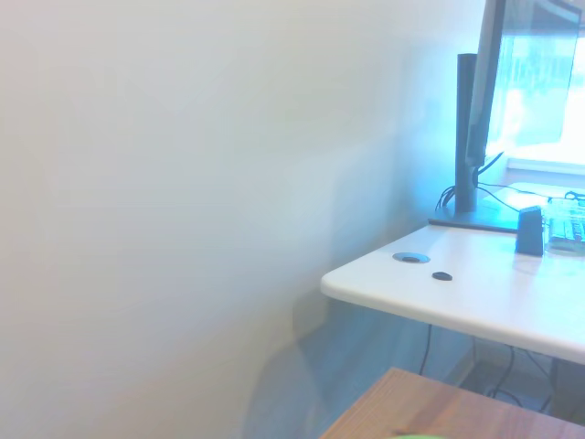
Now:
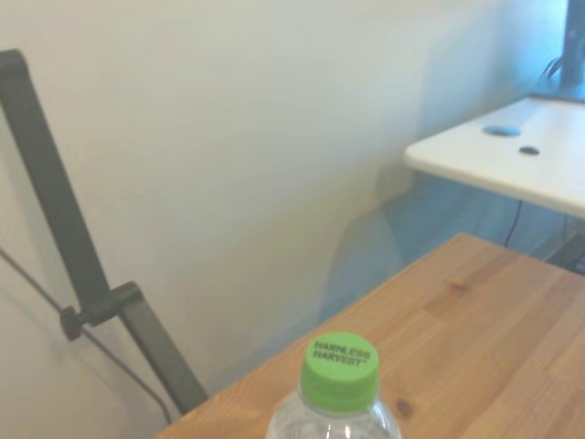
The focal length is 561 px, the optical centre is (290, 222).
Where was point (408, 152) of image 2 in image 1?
[325, 281]
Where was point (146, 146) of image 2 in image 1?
[28, 289]
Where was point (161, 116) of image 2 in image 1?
[48, 253]
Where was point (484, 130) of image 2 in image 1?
[395, 256]
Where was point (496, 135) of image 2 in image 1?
[408, 262]
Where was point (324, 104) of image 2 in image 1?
[235, 234]
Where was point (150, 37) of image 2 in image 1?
[38, 165]
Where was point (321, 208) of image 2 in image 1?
[235, 346]
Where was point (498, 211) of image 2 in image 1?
[411, 337]
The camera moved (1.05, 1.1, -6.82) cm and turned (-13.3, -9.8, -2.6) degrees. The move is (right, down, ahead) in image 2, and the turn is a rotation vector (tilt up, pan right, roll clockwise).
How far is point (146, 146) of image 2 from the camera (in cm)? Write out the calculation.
Same point in image 1: (28, 289)
Lens distortion: small
Without the rotation = (28, 289) rotated by (13.3, 9.8, 2.6) degrees = (138, 149)
Shift in x = 138 − 146 = -8 px, too small to triangulate
Estimated depth ≈ 66.4 cm
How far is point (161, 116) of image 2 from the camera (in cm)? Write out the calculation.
Same point in image 1: (48, 253)
Lens distortion: small
Without the rotation = (48, 253) rotated by (13.3, 9.8, 2.6) degrees = (154, 115)
Shift in x = 154 − 161 = -7 px, too small to triangulate
Estimated depth ≈ 66.3 cm
